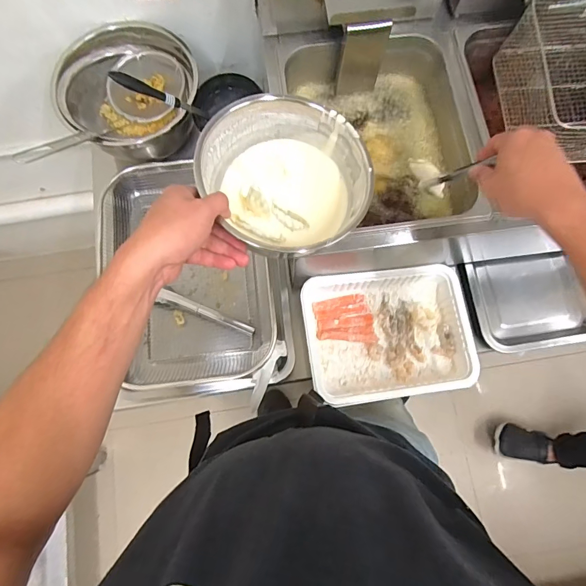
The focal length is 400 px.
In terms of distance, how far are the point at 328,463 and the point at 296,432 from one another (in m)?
0.065

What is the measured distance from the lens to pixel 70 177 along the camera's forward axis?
107.8 cm

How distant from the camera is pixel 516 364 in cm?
135.3

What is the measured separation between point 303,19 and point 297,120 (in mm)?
209

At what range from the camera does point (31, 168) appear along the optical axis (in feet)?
3.312

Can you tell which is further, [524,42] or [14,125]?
[14,125]

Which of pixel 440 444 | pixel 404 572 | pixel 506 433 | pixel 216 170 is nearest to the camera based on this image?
pixel 404 572

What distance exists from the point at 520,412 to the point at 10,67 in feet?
5.324

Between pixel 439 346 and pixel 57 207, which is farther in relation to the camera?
pixel 57 207

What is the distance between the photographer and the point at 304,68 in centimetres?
63.7

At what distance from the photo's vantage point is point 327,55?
62.8 cm

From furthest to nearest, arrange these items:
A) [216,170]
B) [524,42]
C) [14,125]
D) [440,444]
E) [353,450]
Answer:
[440,444]
[14,125]
[524,42]
[216,170]
[353,450]

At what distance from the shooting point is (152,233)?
346mm

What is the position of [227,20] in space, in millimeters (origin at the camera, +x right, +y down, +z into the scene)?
(-113, -471, 694)

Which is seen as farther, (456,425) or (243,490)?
(456,425)

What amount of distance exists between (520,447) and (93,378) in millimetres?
1347

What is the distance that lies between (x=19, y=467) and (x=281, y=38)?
24.50 inches

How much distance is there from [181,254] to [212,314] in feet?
1.037

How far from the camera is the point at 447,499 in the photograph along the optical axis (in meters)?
0.356

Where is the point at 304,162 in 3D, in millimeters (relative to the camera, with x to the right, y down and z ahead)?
(14, -162, 500)

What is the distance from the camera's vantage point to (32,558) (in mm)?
312

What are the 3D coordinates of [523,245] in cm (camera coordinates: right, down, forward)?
(42.6, -8.7, 74.0)

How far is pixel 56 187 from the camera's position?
109.1 centimetres
